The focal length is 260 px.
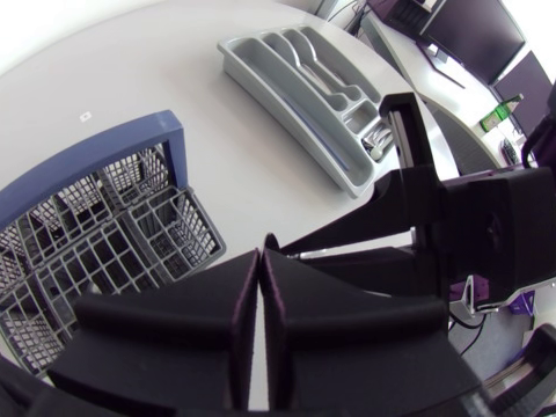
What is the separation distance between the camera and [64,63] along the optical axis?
317 millimetres

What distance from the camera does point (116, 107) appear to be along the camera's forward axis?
33.4cm

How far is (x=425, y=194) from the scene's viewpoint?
11.6cm

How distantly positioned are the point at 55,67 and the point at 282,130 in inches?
18.23

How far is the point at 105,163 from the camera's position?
0.111m

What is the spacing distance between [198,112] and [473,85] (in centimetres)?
174.1

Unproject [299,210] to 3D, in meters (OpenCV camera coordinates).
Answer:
(0.032, 0.003, 0.388)

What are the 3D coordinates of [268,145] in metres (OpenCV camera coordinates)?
(-0.015, -0.101, 0.411)

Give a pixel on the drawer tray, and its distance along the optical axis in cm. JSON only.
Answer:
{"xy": [283, 81], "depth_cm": 44.9}

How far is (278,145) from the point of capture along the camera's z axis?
418mm

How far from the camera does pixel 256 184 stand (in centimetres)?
37.7

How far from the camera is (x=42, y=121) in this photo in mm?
273

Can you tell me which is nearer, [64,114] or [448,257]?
[448,257]

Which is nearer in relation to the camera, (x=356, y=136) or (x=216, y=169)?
(x=216, y=169)

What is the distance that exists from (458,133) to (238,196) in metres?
2.134

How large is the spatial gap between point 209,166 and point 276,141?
12.3cm

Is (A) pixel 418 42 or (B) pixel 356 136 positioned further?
(A) pixel 418 42

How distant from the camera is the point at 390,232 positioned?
11.9cm
